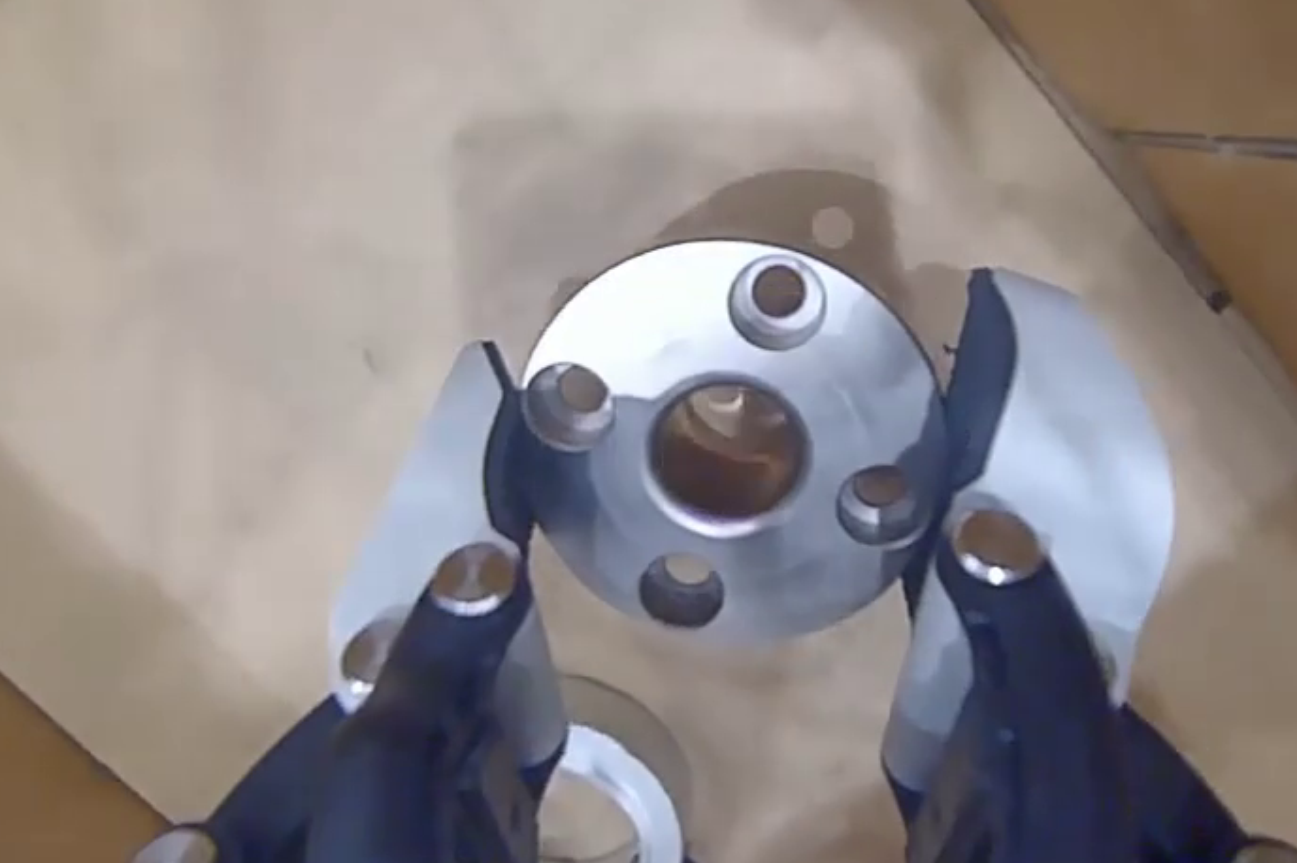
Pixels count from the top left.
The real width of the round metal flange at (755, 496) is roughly 5.0 centimetres.
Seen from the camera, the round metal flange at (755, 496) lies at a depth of 11.2 centimetres.
